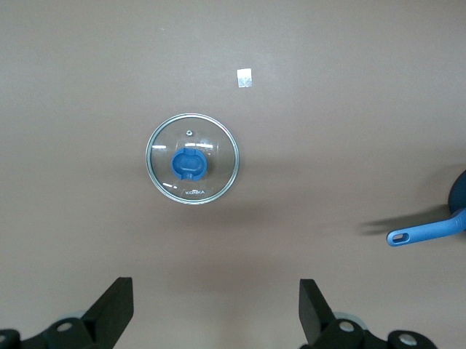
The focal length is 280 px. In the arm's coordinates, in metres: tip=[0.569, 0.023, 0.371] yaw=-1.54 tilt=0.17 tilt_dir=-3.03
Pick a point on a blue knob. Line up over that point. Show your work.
Blue knob: at (188, 161)
Spot straight below the gripper: (226, 159)
Error right in the image ≈ -0.063 m
Error up in the image ≈ 0.008 m
Image right, in the arm's axes = (cos(yaw), sin(yaw)) = (cos(-1.54), sin(-1.54)) = (0.031, -1.000)
Image up, in the arm's axes = (-sin(yaw), cos(yaw)) = (1.000, 0.031)
Move = error right * image right + error up * image up = -0.063 * (0.031, -1.000) + 0.008 * (1.000, 0.031) = (0.006, 0.063) m
New position = tip + move = (0.569, 0.023) + (0.006, 0.063) = (0.575, 0.086) m
Length of the move = sqrt(0.006^2 + 0.063^2) = 0.063 m
Lined up to begin with (within 0.02 m)? 0.063 >= 0.02, so no
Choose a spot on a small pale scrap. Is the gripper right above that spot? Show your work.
Small pale scrap: at (245, 75)
Spot straight below the gripper: (226, 159)
Error right in the image ≈ 0.037 m
Error up in the image ≈ 0.147 m
Image right, in the arm's axes = (cos(yaw), sin(yaw)) = (cos(-1.54), sin(-1.54)) = (0.031, -1.000)
Image up, in the arm's axes = (-sin(yaw), cos(yaw)) = (1.000, 0.031)
Move = error right * image right + error up * image up = 0.037 * (0.031, -1.000) + 0.147 * (1.000, 0.031) = (0.148, -0.032) m
New position = tip + move = (0.569, 0.023) + (0.148, -0.032) = (0.717, -0.009) m
Length of the move = sqrt(0.148^2 + (-0.032)^2) = 0.151 m
Lined up (within 0.02 m)? 0.151 >= 0.02, so no
